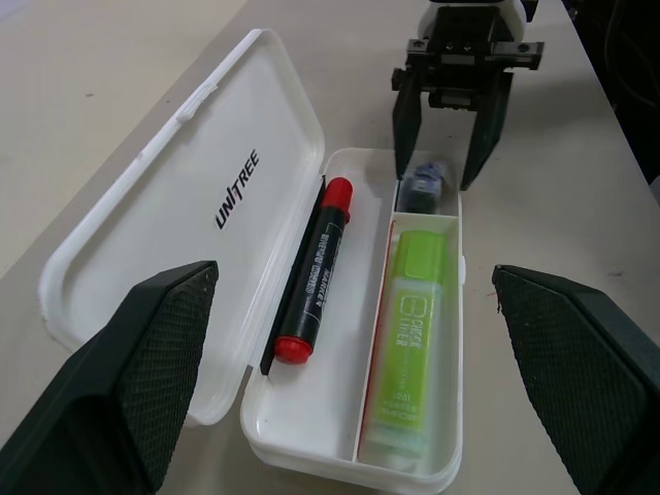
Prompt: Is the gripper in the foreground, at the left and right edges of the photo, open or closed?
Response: It is open.

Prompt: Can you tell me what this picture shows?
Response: An open white pencil case holding a marker and a highlighter sits on a pale surface, with dark gripper fingers in the foreground and another robot gripper reaching over the far end of the case.

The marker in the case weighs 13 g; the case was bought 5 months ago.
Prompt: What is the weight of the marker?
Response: The marker weighs 13 g.

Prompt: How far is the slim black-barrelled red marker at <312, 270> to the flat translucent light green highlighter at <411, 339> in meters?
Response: Best guess: 0.058 metres.

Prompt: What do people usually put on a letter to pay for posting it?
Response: A postage stamp

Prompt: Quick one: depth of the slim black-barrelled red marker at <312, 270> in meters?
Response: Maybe 0.198 metres.

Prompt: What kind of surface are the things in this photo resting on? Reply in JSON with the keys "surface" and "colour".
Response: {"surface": "flat, smooth tabletop-like surface", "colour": "greyish beige"}

